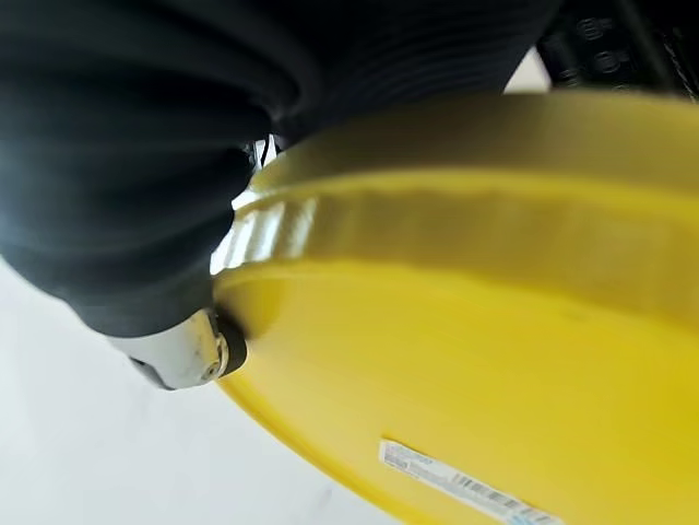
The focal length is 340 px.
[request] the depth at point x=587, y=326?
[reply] Estimated at 4 in.
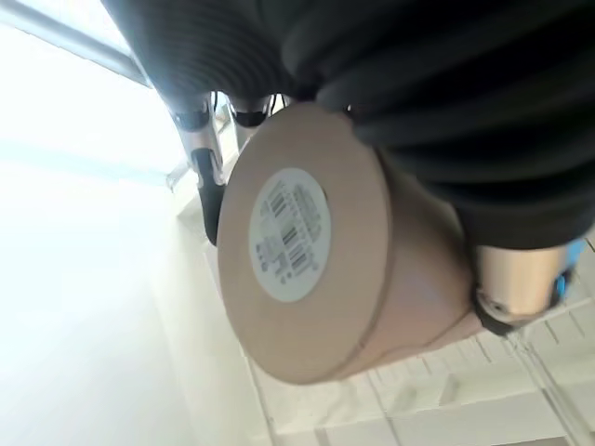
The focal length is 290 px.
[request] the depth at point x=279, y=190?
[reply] Estimated at 4 in.
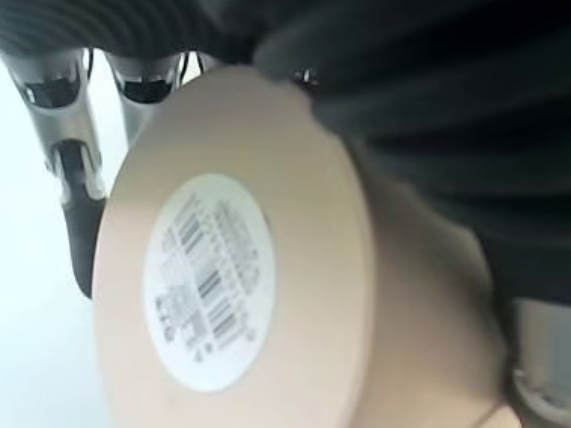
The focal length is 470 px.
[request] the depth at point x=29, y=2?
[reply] Estimated at 3 in.
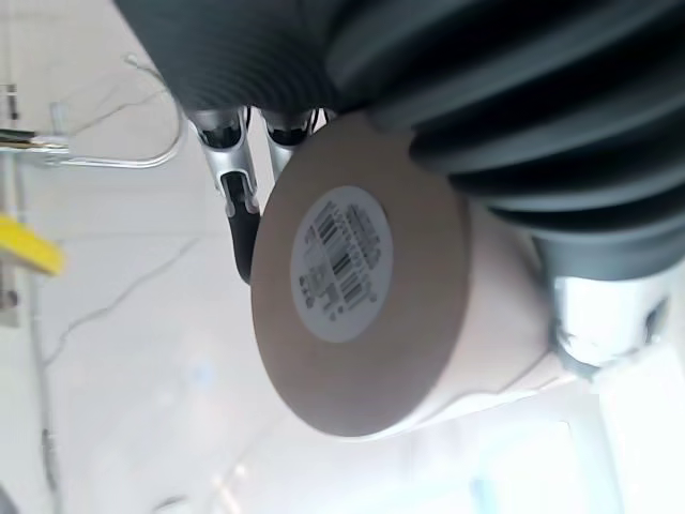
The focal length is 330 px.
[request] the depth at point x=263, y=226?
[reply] Estimated at 4 in.
